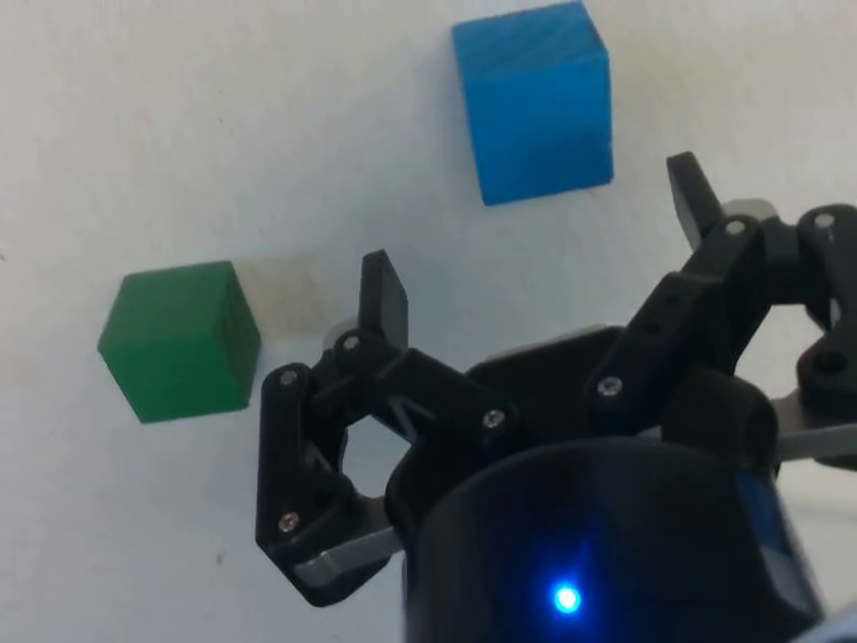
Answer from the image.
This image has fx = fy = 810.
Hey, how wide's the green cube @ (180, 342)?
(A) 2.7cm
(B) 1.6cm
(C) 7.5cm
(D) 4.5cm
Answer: (C) 7.5cm
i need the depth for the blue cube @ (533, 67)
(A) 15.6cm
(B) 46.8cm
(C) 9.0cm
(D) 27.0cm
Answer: (D) 27.0cm
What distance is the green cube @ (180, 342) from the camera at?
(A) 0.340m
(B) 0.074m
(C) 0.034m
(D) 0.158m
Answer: (A) 0.340m
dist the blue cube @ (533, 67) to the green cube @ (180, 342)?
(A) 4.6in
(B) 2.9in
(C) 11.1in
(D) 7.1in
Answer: (D) 7.1in
